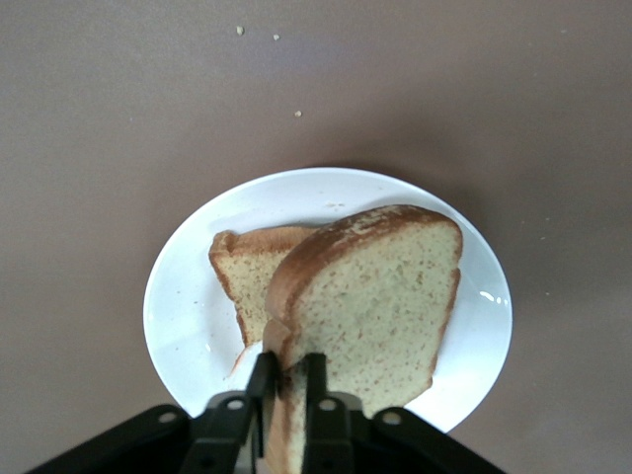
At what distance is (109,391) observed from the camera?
11.73 inches

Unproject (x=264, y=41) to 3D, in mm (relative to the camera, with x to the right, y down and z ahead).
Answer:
(-28, -102, 196)

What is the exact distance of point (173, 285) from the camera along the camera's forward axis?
22.9cm

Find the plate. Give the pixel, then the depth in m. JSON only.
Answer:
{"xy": [188, 296], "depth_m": 0.236}

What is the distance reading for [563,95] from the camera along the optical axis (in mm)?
203

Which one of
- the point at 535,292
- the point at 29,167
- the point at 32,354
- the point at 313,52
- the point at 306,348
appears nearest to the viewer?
the point at 306,348

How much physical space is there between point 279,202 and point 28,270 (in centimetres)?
18.5

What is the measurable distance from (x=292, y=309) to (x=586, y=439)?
0.301 m

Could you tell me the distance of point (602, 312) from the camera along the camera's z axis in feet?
0.843

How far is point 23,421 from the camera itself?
0.314 metres

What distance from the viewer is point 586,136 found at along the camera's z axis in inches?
8.32

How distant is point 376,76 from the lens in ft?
0.662

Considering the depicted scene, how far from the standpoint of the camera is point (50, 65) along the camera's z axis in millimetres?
204

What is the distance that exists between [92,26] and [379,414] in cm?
22.6

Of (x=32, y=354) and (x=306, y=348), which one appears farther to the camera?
(x=32, y=354)

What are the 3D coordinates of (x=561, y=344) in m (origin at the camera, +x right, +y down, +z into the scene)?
(0.172, 0.075, 0.269)

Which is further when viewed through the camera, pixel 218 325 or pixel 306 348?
pixel 218 325

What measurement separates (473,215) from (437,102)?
7.2 cm
